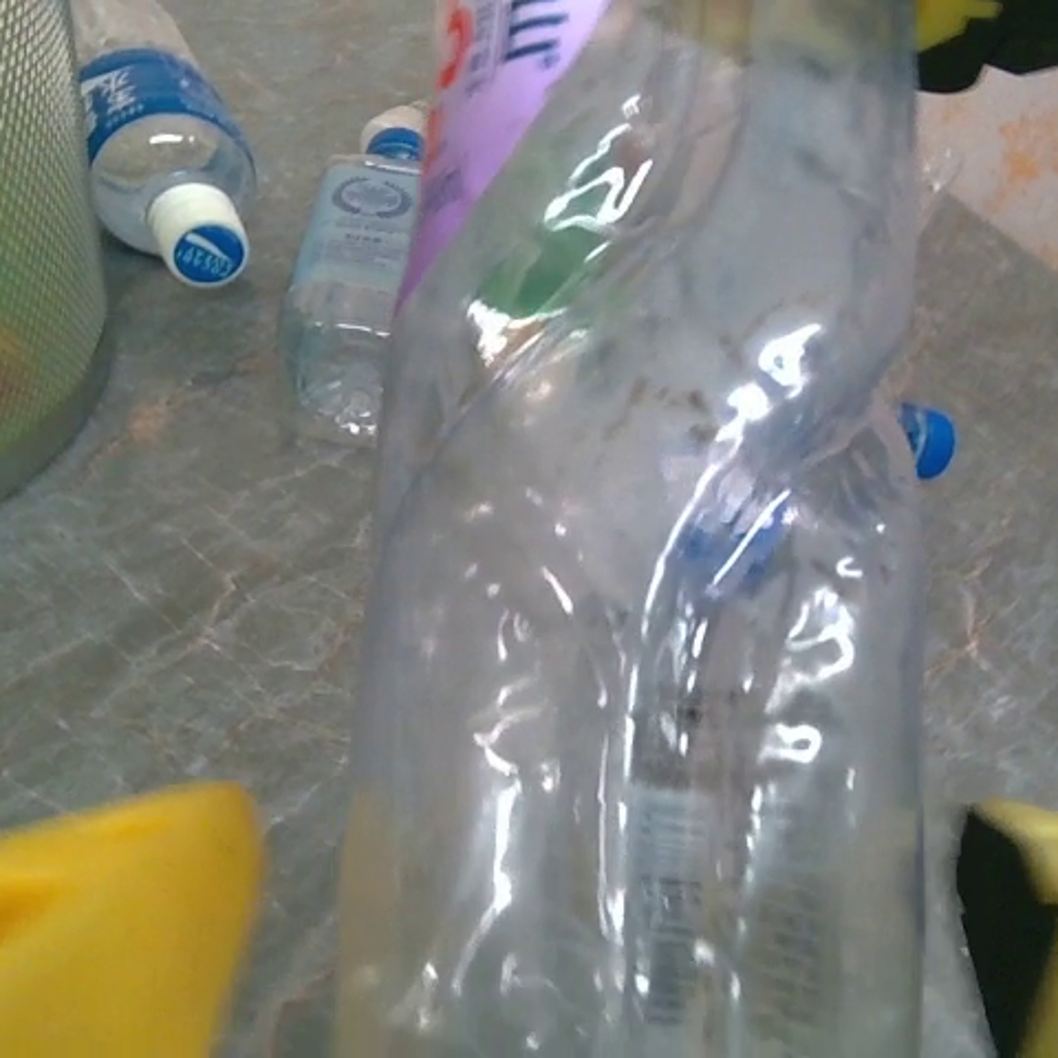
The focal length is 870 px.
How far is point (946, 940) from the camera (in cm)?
24.9
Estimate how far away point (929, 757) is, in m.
0.29
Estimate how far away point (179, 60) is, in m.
0.34
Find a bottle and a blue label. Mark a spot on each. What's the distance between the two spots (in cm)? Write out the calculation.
Bottle: pixel (168, 153), depth ≈ 31.1 cm
Blue label: pixel (208, 254), depth ≈ 31.0 cm
Gap across the image ≈ 4.0 cm
Depth gap = 31.1 - 31.0 = 0.1 cm
Total distance = sqrt(gap across the image^2 + depth gap^2) = sqrt(4.0^2 + 0.1^2) = 4.0 cm
